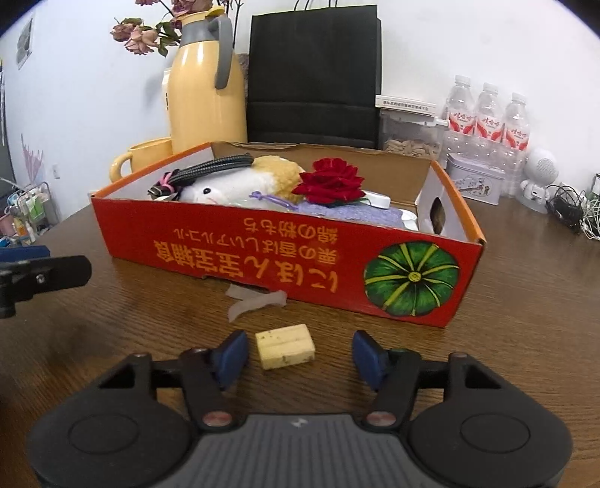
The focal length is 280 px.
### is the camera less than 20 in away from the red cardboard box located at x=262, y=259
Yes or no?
yes

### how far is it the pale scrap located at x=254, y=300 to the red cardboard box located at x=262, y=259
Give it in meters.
roughly 0.030 m

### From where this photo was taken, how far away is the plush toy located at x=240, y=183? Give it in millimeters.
Roughly 228 mm from the viewpoint.

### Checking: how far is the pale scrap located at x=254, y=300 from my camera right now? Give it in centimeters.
Somewhere near 19.4 cm.

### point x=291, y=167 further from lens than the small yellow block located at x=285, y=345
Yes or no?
yes

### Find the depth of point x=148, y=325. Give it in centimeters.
Around 17.9 cm.

